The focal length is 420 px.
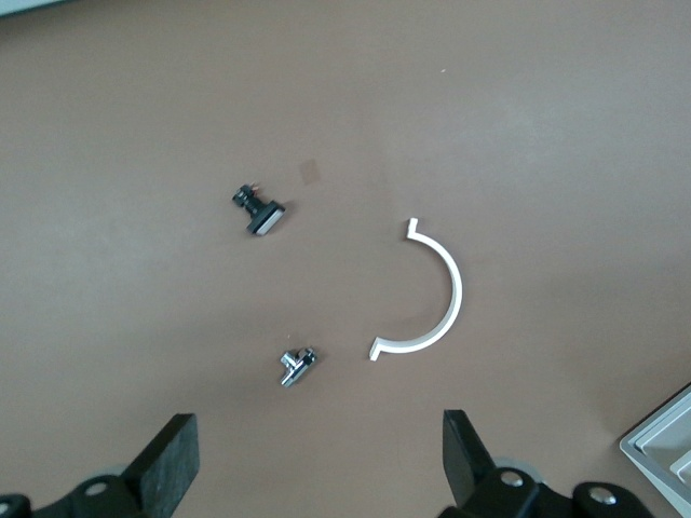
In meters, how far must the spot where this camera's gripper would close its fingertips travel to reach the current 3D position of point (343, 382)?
0.421

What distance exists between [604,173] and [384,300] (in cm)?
32.9

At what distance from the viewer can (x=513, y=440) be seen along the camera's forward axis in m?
0.573

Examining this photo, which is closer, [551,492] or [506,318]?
[551,492]

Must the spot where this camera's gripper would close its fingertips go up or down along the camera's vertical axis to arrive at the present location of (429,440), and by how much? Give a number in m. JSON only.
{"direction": "down", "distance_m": 0.183}

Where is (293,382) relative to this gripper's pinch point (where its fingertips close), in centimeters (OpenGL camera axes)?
(-6.6, -10.0, -40.8)

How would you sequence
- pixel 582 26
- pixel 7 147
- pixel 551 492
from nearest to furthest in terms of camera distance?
pixel 551 492 < pixel 582 26 < pixel 7 147

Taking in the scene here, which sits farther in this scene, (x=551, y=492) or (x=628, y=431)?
(x=628, y=431)

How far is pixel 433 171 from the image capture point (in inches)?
21.45

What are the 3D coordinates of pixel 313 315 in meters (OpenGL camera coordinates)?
(-0.048, -0.070, -0.567)

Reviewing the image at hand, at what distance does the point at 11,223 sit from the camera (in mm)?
570

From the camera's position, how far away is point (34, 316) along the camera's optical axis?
581 millimetres

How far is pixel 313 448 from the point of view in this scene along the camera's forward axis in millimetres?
584

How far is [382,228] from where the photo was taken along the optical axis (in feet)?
1.816

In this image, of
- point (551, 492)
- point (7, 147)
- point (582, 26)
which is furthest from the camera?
point (7, 147)

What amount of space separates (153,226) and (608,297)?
616 mm

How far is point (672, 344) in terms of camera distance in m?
0.553

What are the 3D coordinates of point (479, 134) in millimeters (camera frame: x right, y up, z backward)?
(169, 167, -539)

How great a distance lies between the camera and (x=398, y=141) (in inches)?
21.39

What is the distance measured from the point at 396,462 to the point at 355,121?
46.8cm

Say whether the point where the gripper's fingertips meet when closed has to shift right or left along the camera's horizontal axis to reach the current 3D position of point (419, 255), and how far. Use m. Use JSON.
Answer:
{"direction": "right", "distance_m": 0.104}

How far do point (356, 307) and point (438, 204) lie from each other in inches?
6.84

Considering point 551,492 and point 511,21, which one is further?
point 511,21

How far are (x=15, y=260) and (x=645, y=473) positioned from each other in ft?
2.862

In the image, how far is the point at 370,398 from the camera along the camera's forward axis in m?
0.574

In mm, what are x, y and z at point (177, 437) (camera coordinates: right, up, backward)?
(-55, -55, -133)

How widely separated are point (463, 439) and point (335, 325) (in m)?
0.446
